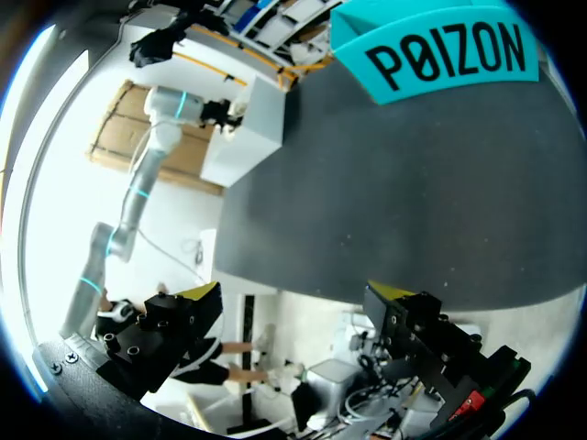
* **pixel (267,281) range from camera (centimeters):** 46.7
* **pixel (397,235) range from camera (centimeters):** 25.8
* **the shoebox near (248,127) range from camera (centimeters):** 49.0
* **pixel (420,243) range from camera (centimeters):** 22.8
* **pixel (273,303) range from camera (centimeters):** 157.5
* **pixel (366,329) range from camera (centimeters):** 80.0
* **viewer distance to pixel (238,316) (centimeters):** 168.9
